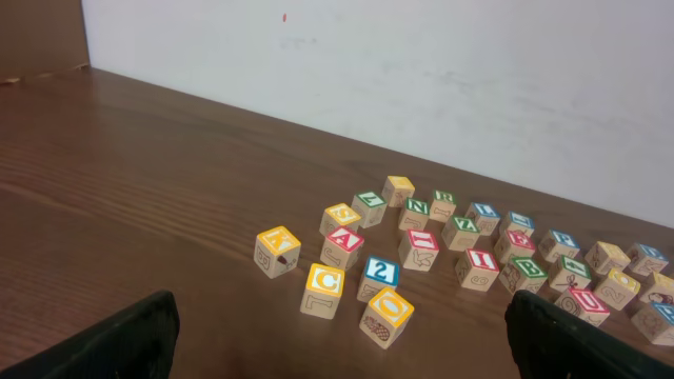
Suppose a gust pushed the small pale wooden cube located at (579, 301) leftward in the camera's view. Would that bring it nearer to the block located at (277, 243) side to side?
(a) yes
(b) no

(a)

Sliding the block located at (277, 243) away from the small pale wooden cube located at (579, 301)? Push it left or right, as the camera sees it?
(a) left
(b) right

(a)

